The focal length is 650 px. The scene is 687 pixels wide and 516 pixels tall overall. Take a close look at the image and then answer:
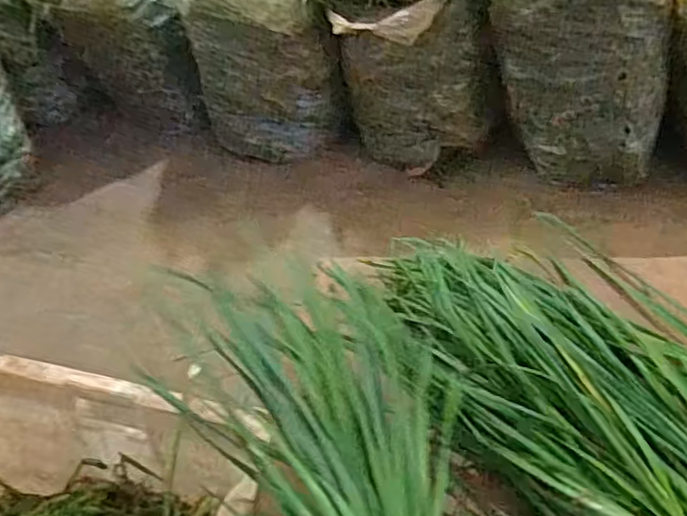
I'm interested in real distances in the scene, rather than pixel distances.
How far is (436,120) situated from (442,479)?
122.4 centimetres

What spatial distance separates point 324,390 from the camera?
20.49 inches

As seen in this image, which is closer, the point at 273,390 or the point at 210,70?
the point at 273,390

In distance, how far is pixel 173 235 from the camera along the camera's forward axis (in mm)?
1643

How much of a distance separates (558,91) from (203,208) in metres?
0.923

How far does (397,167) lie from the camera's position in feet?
5.384

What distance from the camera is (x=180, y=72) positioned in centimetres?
183.2

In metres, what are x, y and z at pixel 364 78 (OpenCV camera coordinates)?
(0.055, -0.427, 1.532)

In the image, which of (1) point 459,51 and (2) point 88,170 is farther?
(2) point 88,170

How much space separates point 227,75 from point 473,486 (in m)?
1.328

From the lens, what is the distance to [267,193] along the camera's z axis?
1750 millimetres

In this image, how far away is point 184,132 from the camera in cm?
175.4

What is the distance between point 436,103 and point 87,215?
35.15 inches

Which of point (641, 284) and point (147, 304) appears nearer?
point (641, 284)

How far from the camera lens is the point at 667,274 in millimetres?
726

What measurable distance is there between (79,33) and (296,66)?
570mm

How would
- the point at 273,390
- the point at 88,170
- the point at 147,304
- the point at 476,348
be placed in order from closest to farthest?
the point at 273,390, the point at 476,348, the point at 147,304, the point at 88,170

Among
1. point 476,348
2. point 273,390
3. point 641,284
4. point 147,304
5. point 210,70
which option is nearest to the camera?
point 273,390

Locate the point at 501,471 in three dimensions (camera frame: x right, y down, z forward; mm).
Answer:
(143, 192, 576)

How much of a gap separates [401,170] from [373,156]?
0.079m

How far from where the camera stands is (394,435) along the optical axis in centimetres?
47.7

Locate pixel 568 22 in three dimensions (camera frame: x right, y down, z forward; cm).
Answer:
(49.8, -52.3, 136.3)

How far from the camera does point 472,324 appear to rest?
0.671m
